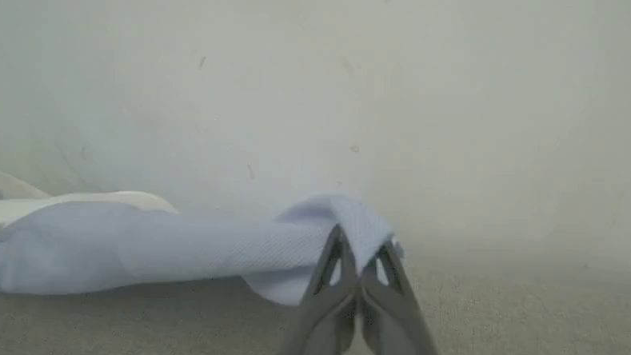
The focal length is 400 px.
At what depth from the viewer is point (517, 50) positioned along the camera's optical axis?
315 mm

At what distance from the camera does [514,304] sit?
1.014 ft

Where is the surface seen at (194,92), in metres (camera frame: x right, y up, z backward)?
(-0.120, 0.085, -0.416)

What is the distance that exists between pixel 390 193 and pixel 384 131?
0.079 meters

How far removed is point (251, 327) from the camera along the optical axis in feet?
0.985

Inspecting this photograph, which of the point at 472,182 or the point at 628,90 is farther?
the point at 472,182

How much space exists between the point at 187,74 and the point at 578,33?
1.157 feet

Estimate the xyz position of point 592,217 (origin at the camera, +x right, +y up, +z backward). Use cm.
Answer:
(29.7, -4.4, -39.4)

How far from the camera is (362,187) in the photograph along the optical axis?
0.438 meters

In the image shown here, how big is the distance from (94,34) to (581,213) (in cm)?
52.5

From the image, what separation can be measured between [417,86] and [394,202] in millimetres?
141

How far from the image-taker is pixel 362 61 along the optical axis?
0.354 meters

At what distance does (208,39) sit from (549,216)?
391 millimetres

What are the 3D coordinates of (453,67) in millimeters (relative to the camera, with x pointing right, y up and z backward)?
(121, 96, -336)

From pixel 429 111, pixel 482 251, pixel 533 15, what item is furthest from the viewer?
pixel 482 251

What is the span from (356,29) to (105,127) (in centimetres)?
31.1

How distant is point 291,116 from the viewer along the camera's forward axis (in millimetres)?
405

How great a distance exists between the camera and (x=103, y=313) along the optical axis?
1.048ft

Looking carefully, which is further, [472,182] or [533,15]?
[472,182]

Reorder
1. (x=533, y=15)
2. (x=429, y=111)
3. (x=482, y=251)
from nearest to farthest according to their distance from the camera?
(x=533, y=15) → (x=429, y=111) → (x=482, y=251)

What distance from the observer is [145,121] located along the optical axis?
45.5cm

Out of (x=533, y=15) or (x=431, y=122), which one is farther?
(x=431, y=122)

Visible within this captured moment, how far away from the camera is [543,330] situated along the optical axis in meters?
0.286
